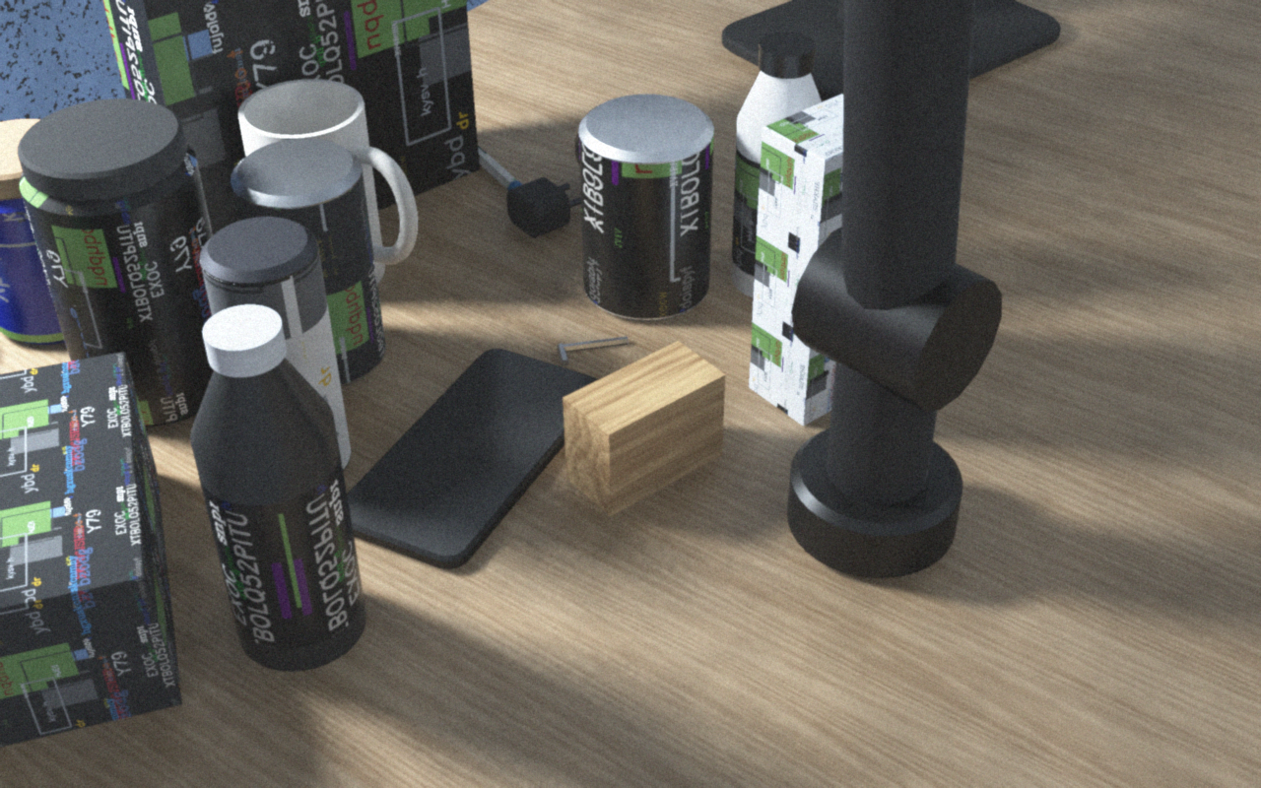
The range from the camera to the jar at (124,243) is 731 millimetres.
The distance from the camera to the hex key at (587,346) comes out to 854 millimetres.
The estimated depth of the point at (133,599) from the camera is 614 millimetres.
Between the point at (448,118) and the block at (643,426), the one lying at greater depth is the point at (448,118).
